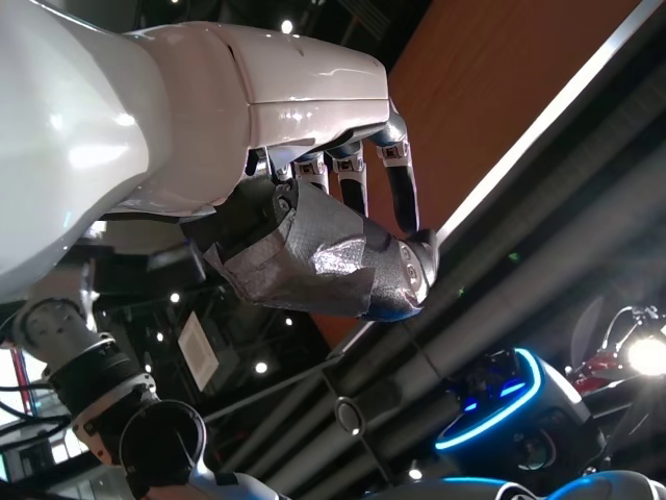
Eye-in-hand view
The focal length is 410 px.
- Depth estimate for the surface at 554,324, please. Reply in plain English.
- Its depth is about 2.05 meters.
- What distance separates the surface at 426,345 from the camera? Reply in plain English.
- About 2.52 meters.
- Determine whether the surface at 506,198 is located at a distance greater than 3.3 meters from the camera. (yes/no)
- No
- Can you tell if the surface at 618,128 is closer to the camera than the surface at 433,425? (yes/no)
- Yes
